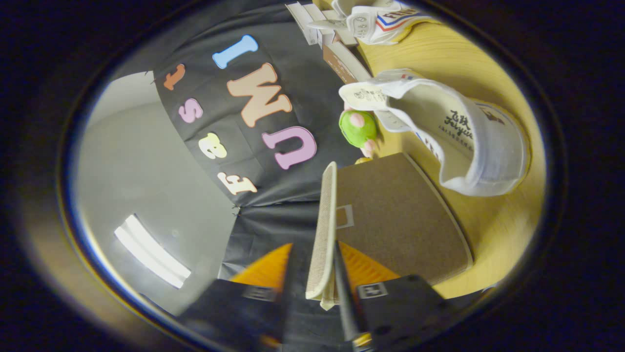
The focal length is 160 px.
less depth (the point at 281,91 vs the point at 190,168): the point at 281,91
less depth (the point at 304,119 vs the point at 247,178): the point at 304,119
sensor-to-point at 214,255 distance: 1.16 meters
